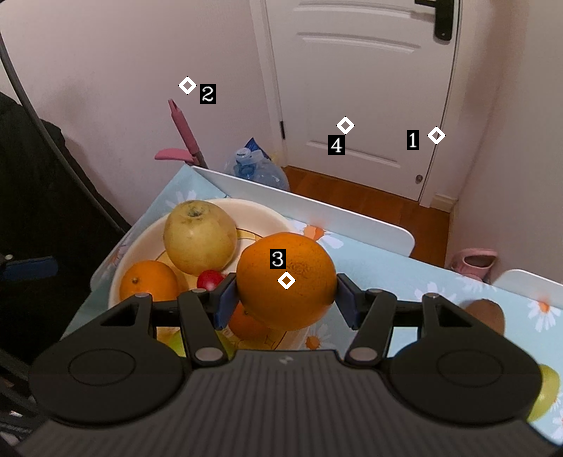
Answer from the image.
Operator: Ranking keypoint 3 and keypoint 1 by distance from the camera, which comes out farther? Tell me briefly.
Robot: Keypoint 1 sits farther back.
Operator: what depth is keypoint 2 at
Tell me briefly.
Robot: It's 77.5 cm away.
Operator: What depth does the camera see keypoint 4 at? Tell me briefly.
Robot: Roughly 113.3 cm.
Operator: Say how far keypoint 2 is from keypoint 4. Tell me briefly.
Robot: About 71.0 cm.
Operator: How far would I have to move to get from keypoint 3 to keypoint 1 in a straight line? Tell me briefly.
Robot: 110.3 cm or so.
